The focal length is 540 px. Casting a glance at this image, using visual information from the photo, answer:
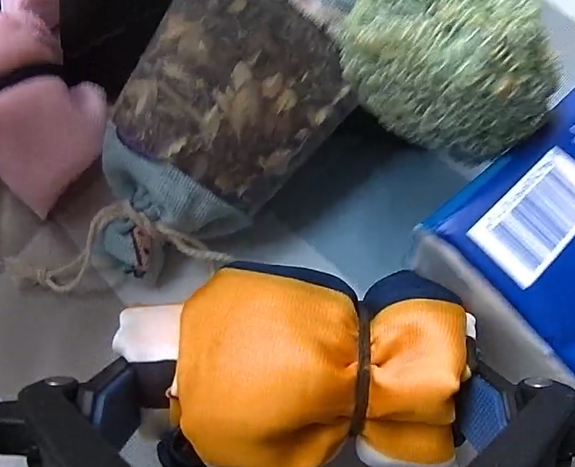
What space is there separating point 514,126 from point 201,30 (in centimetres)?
10.2

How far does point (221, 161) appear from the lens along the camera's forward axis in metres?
0.17

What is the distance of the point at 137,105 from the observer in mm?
169

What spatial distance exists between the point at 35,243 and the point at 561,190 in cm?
18.5

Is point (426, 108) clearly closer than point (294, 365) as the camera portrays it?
No

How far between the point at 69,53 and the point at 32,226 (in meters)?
0.07

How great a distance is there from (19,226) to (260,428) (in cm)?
14.7

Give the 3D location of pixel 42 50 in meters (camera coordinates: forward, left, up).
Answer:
(0.186, 0.096, 0.070)

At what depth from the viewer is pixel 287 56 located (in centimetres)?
16.6

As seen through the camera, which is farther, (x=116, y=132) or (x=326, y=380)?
(x=116, y=132)

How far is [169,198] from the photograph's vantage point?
167 millimetres

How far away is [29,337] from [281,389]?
0.414ft

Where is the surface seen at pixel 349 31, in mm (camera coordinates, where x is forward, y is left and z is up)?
(140, -17, 55)

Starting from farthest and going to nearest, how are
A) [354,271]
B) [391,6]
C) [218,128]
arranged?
1. [354,271]
2. [218,128]
3. [391,6]

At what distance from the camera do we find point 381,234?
7.66 inches

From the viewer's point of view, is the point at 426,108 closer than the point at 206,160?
Yes

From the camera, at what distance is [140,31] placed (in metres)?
0.20

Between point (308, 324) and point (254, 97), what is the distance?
86 mm

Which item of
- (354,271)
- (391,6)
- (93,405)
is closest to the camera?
(93,405)

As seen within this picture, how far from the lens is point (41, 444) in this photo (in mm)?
71

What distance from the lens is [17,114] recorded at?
17.6 centimetres

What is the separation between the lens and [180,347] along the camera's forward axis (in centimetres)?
10.9

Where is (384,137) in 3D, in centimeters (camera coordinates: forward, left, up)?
(20.7, -3.8, 3.7)
